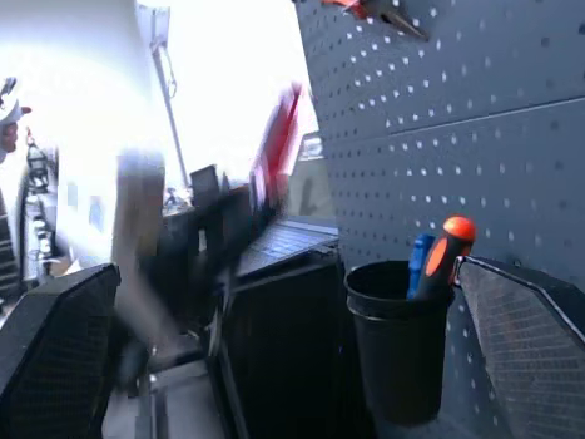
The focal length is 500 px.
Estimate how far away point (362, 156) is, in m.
0.53
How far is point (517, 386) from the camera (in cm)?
8.4
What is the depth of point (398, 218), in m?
0.49
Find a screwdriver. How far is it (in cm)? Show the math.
Position in the image: (457, 236)
Opposite edges: (426, 297), (466, 218)
Apparent size = sqrt((466 - 426)^2 + (297 - 218)^2) = 89 px
Physical size ≈ 6.3 cm
Distance from the camera = focal length * physical size / apparent size = 500 * 6.3 / 89 = 35.4 cm
